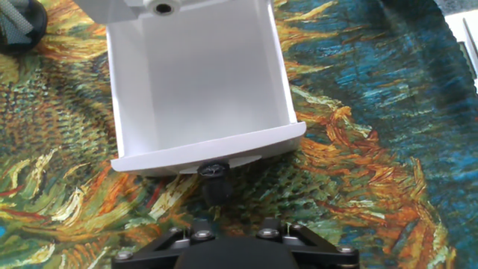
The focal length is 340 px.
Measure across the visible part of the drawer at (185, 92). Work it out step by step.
Physical size ~ 15.6 cm
Edge pixels: (113, 109), (285, 69)
Size in the image = sqrt((285 - 113)**2 + (109 - 69)**2) = 177 px
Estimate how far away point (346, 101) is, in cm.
37.3
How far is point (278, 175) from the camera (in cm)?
36.2
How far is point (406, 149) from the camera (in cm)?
35.4
